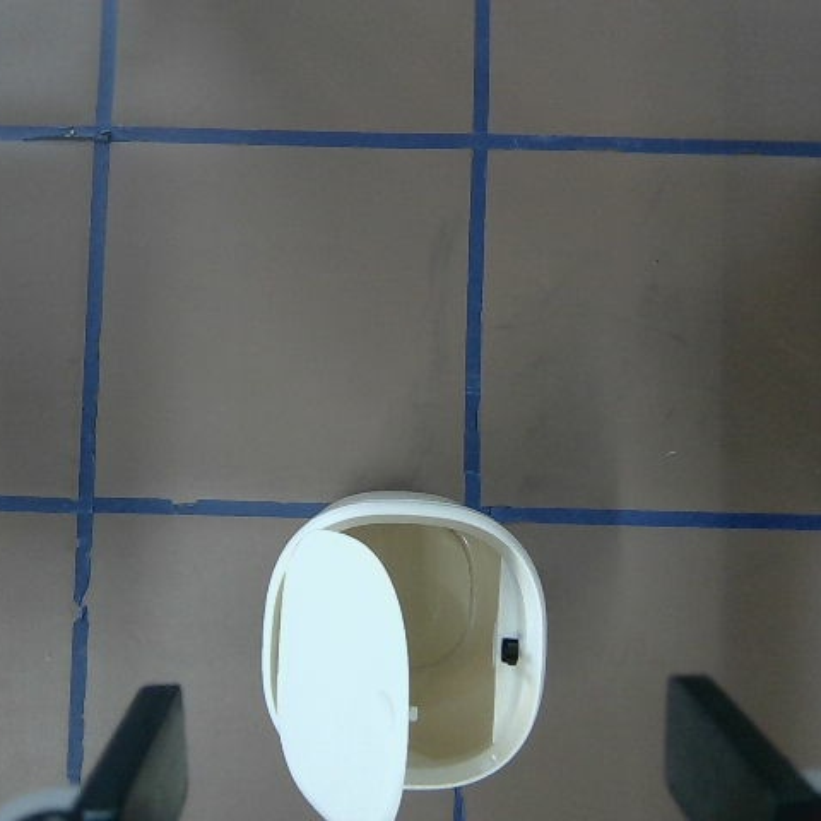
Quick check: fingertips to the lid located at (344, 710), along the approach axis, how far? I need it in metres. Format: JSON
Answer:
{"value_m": 0.202}
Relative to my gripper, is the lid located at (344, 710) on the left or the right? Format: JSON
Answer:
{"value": "left"}
